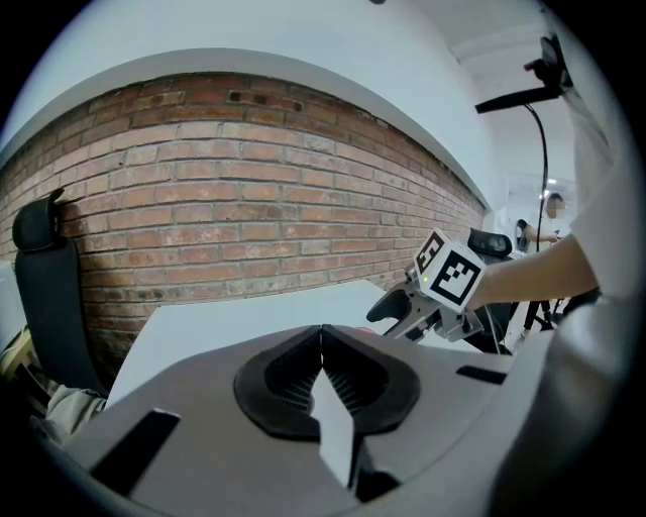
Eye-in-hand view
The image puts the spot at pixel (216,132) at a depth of 30 centimetres.
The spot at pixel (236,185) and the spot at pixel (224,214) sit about 9 centimetres from each other.
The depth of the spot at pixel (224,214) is 38 centimetres.
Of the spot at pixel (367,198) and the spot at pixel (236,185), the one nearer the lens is the spot at pixel (236,185).
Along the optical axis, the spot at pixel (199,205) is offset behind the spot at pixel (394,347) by 27 centimetres.
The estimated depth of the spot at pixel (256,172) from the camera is 39 centimetres.
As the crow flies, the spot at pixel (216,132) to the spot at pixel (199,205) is 21 centimetres.
